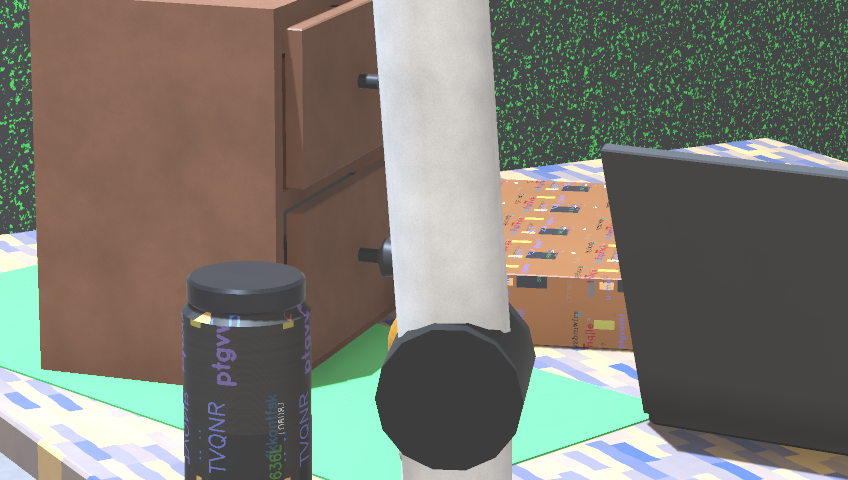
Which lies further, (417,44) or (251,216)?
(251,216)

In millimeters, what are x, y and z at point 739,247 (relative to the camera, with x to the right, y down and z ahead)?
(188, 4, 1661)

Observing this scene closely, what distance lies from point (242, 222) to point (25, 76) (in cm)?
301.1

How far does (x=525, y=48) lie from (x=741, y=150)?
121.05 inches

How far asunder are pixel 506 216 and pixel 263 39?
379mm

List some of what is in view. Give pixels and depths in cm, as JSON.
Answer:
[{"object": "jar", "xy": [247, 373], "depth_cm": 155.9}]

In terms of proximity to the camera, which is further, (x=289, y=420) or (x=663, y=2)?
(x=663, y=2)

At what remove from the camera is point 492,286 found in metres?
1.470

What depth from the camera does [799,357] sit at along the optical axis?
1689mm

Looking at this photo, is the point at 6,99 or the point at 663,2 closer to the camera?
the point at 6,99

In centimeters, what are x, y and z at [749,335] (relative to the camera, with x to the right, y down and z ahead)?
(19.8, 5.8, 169.7)

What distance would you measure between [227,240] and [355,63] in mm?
158

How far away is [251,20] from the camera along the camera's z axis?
1771 millimetres

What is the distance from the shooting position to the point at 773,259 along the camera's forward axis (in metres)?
1.654

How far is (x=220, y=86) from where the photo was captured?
178.9 centimetres

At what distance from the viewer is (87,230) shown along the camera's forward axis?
1.847 metres

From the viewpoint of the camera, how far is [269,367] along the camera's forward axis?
5.123 feet

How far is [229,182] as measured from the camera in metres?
1.803
